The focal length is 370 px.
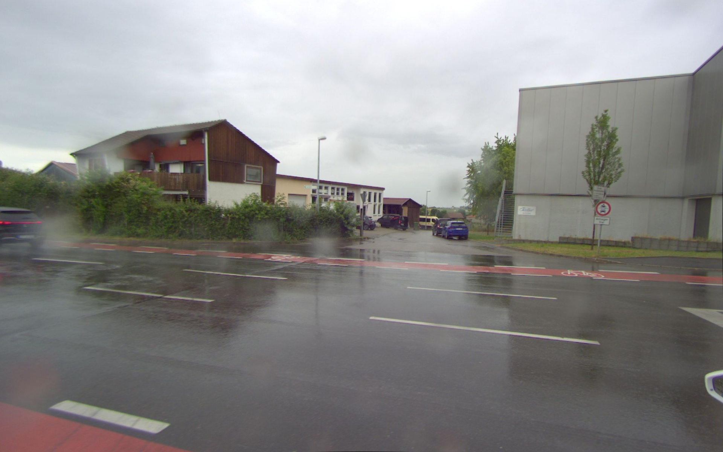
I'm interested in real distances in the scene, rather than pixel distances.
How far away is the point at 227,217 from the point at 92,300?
26.8ft

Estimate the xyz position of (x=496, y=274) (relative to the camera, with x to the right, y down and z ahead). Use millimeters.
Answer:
(3594, 1187, 10061)

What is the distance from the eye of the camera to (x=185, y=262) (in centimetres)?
1942

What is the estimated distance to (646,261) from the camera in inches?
508

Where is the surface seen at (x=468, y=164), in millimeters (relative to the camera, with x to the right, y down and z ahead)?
(22127, -13250, 78841)

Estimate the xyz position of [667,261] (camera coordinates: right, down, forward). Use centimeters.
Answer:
(1031, 108, 1259)

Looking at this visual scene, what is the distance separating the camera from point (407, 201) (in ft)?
198

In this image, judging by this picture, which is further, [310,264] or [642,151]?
[642,151]

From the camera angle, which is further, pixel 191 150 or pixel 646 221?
pixel 191 150

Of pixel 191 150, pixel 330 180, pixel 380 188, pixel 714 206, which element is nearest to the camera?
pixel 714 206

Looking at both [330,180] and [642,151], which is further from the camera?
[330,180]

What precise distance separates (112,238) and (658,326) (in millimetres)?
32757

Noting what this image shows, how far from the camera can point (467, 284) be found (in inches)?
326

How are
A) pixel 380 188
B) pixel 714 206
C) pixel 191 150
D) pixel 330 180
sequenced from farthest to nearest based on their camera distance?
pixel 380 188, pixel 330 180, pixel 191 150, pixel 714 206

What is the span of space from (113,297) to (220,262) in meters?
6.18

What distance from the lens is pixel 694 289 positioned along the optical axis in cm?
809

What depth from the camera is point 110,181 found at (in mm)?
19821

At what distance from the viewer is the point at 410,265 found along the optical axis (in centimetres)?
1190

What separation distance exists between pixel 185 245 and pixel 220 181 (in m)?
11.2

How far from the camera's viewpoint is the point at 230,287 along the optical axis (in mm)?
20162

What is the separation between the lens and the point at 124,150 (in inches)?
1209

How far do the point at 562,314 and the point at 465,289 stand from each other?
2251 centimetres

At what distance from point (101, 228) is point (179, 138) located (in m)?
12.8
